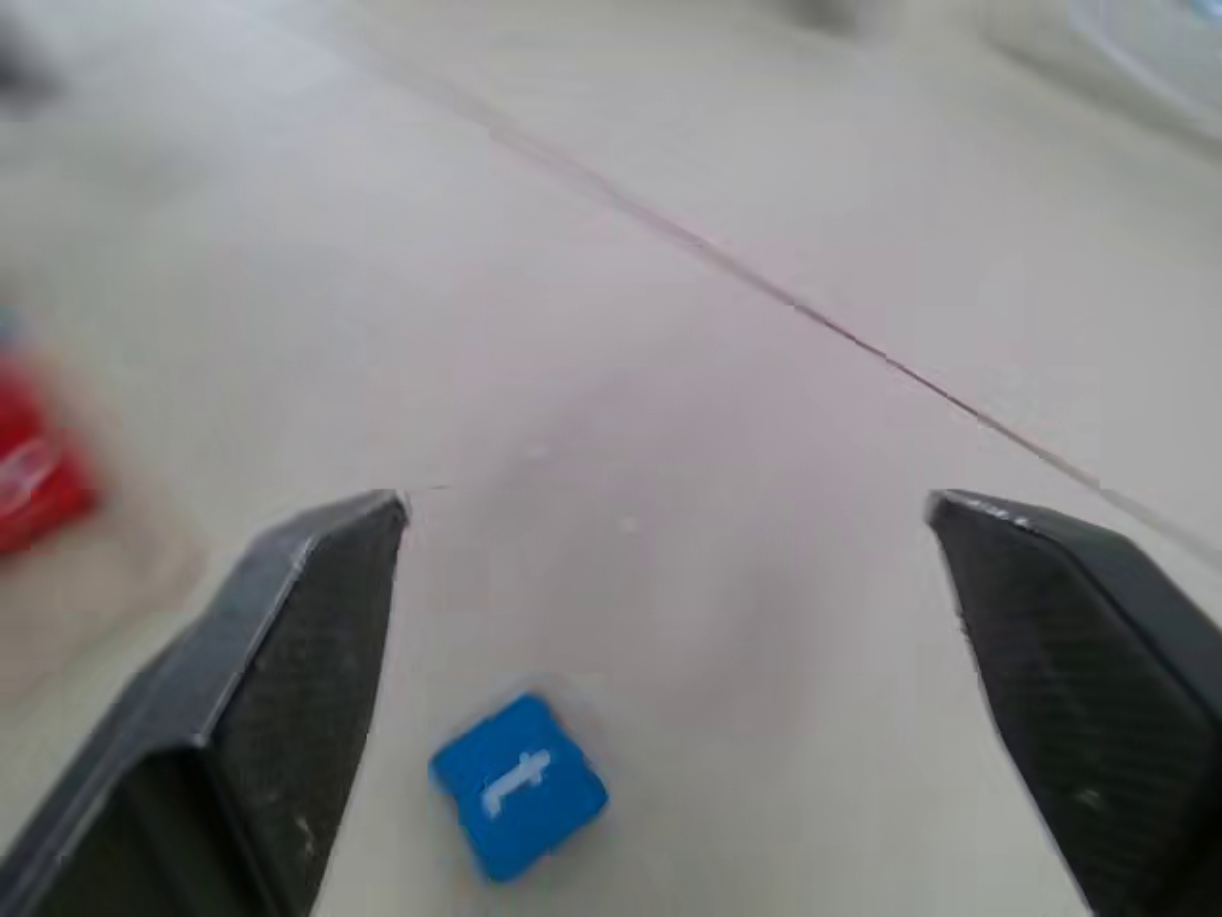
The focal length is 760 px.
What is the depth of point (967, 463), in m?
0.21
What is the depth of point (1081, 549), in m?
0.07
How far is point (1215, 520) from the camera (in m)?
0.20
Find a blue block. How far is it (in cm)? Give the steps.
Location: (524, 788)
Edges: (475, 728), (556, 846)
Apparent span = √((556 - 475)² + (846 - 728)²) = 143 px
Real span ≈ 2.9 cm
Distance = focal length · real span / apparent span = 760 · 2.9 / 143 = 15.4 cm
